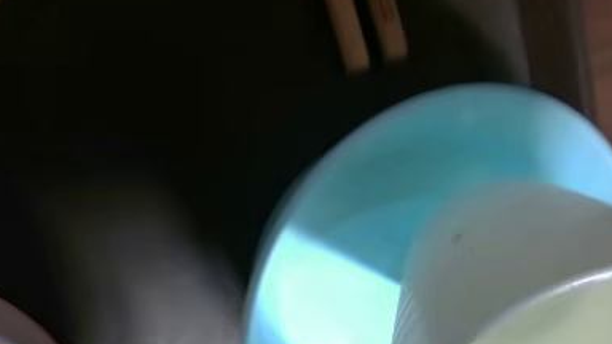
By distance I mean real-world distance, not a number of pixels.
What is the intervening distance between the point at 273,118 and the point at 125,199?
0.145ft

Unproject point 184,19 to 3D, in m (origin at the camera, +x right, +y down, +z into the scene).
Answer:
(-0.030, -0.038, 0.140)

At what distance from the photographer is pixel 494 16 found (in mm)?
166

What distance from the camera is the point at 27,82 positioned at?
132 millimetres

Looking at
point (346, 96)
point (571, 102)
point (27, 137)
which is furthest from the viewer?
point (571, 102)

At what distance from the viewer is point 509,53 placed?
17.0 centimetres

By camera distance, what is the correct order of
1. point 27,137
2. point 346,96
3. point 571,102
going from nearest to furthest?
1. point 27,137
2. point 346,96
3. point 571,102

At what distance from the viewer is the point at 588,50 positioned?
0.599ft

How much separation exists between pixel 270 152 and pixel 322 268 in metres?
0.037

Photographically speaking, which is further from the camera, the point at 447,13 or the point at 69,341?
the point at 447,13

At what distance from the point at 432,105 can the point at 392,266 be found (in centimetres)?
5.1

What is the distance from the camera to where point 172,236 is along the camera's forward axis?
0.475ft

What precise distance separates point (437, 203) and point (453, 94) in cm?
3.4

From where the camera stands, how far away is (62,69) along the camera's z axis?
0.439 ft

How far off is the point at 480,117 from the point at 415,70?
26 mm

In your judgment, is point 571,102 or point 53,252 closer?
point 53,252

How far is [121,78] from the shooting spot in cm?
13.8

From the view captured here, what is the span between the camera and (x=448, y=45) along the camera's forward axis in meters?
0.163

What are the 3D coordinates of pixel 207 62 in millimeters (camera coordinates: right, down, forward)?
(-25, -28, 143)

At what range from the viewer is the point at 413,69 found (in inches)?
6.29

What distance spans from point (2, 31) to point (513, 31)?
144mm

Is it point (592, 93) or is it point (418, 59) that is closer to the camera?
point (418, 59)

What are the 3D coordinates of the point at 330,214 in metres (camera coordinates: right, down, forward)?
(0.008, 0.013, 0.153)
